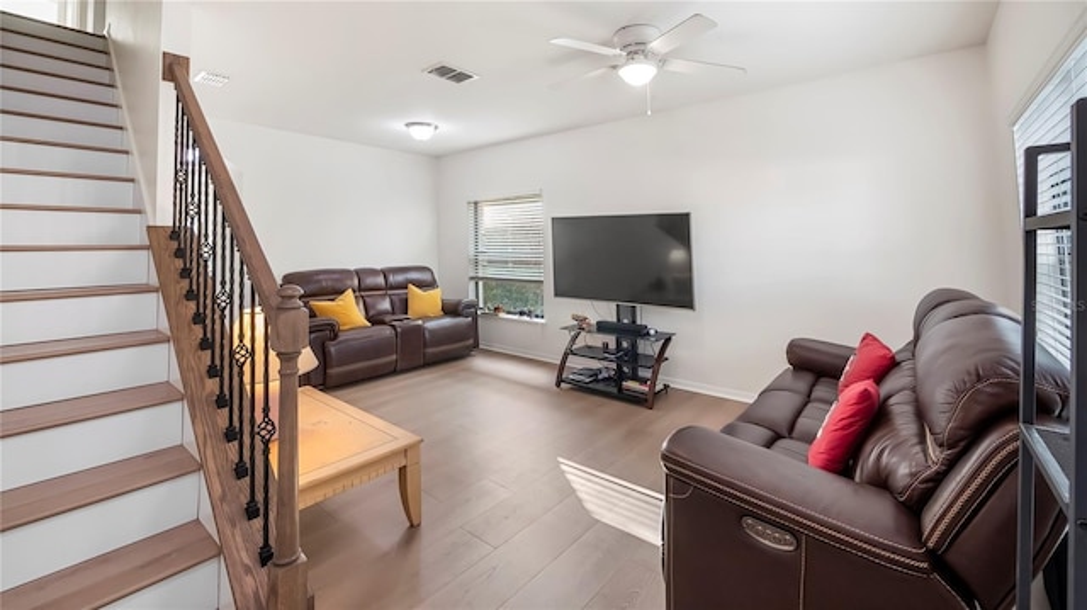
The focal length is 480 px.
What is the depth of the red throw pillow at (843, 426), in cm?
157.2
